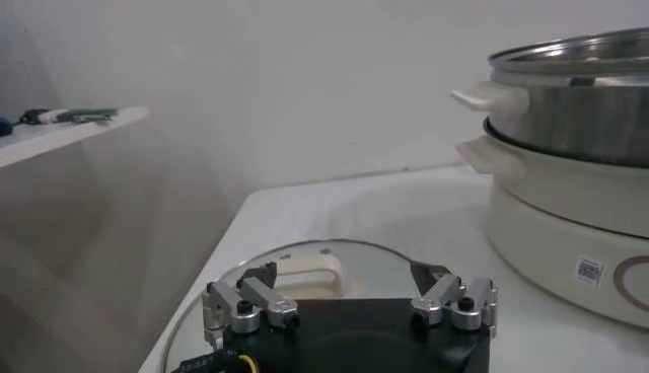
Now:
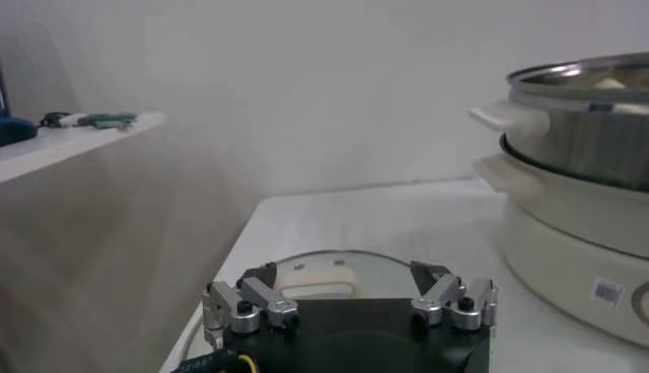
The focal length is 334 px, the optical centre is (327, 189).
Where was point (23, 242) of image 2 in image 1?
[9, 243]
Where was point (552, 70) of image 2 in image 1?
[535, 51]
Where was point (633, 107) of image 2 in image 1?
[614, 80]
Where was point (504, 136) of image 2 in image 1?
[487, 119]
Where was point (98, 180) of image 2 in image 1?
[83, 178]
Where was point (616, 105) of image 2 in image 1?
[596, 79]
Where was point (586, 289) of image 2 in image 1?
[569, 268]
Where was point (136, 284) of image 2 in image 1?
[126, 282]
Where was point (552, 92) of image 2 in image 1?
[531, 69]
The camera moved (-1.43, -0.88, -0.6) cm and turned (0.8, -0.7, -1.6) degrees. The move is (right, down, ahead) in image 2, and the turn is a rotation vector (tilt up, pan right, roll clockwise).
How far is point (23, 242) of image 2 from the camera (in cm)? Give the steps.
Same point in image 1: (9, 243)
Lens distortion: small
With the camera's turn undone = (9, 243) rotated by (-0.8, 0.7, 1.6) degrees = (15, 238)
Disparity in x = 15 − 23 = -8 px, too small to triangulate
Estimated depth ≈ 77.7 cm
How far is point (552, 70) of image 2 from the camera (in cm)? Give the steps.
Same point in image 1: (535, 51)
Lens distortion: small
With the camera's turn undone = (535, 51) rotated by (-0.8, 0.7, 1.6) degrees = (543, 61)
Disparity in x = 543 − 552 = -9 px, too small to triangulate
Estimated depth ≈ 40.6 cm
